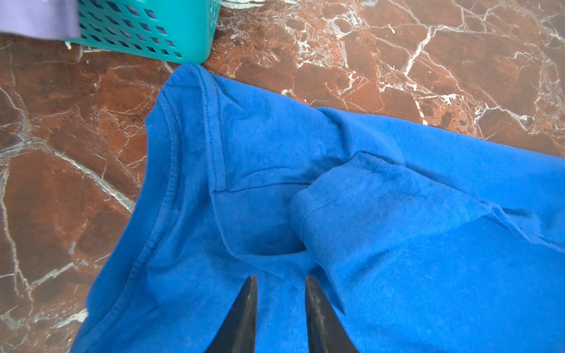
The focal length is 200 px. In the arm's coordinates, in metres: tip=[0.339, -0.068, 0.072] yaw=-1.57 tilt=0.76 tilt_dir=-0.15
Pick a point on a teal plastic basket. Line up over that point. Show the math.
Teal plastic basket: pixel (163, 30)
Spot straight below the gripper: (270, 273)
Error right in the image ≈ -0.079 m
Error up in the image ≈ 0.154 m
Image right, in the arm's axes = (cos(yaw), sin(yaw)) = (cos(-1.57), sin(-1.57)) = (0.001, -1.000)
Image up, in the arm's axes = (-sin(yaw), cos(yaw)) = (1.000, 0.001)
Move = error right × image right + error up × image up = -0.079 × (0.001, -1.000) + 0.154 × (1.000, 0.001) = (0.154, 0.079) m
Target = tip + move = (0.339, -0.068) + (0.154, 0.079) = (0.493, 0.011) m
Length of the move = √(0.154² + 0.079²) = 0.173 m
Lined up before the move (within 0.02 m)? 0.173 ≥ 0.02, so no
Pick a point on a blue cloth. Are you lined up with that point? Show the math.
Blue cloth: pixel (420, 216)
Spot straight below the gripper: (270, 273)
Error right in the image ≈ 0.095 m
Error up in the image ≈ 0.034 m
Image right, in the arm's axes = (cos(yaw), sin(yaw)) = (cos(-1.57), sin(-1.57)) = (0.001, -1.000)
Image up, in the arm's axes = (-sin(yaw), cos(yaw)) = (1.000, 0.001)
Move = error right × image right + error up × image up = 0.095 × (0.001, -1.000) + 0.034 × (1.000, 0.001) = (0.034, -0.095) m
Target = tip + move = (0.339, -0.068) + (0.034, -0.095) = (0.373, -0.163) m
Length of the move = √(0.034² + (-0.095)²) = 0.101 m
Lined up (within 0.02 m)? 0.101 ≥ 0.02, so no
